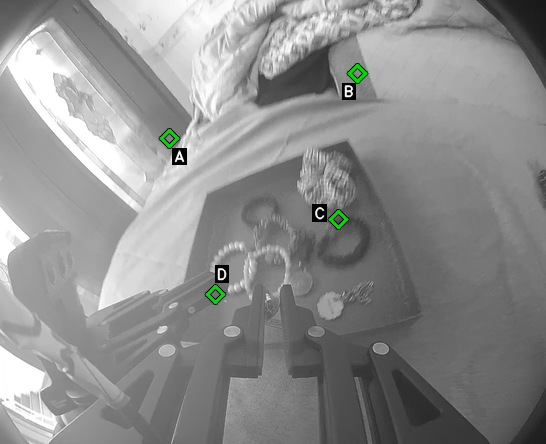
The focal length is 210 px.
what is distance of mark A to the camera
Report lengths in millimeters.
940

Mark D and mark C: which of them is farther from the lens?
mark C

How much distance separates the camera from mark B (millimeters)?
345

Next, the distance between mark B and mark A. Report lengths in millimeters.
958

